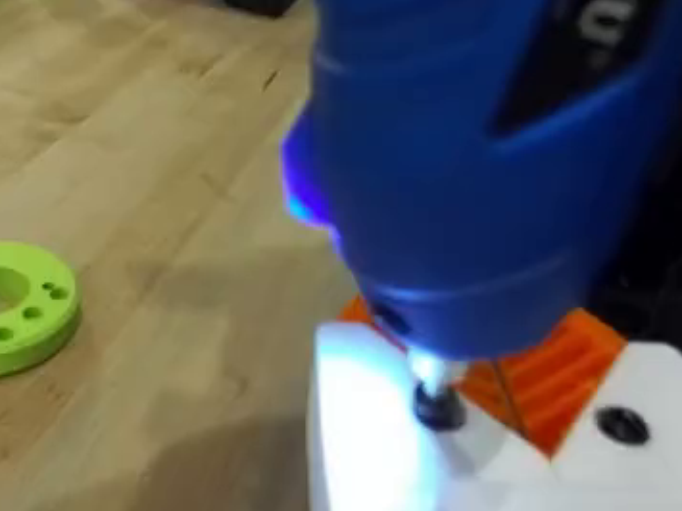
| closer: pixel <60, 258> or pixel <70, 471> | pixel <70, 471> |
| front-most of pixel <166, 404>, pixel <156, 206> | pixel <166, 404> |
| pixel <250, 129> distance to camera | 57.4 cm |
| pixel <8, 106> or pixel <131, 24> in front | pixel <8, 106> |
| pixel <70, 471> to pixel <8, 106> straight line | 34.6 cm |
| pixel <156, 206> → pixel <250, 129> length | 13.9 cm |
| distance from pixel <131, 24> to pixel <166, 404> | 50.0 cm |
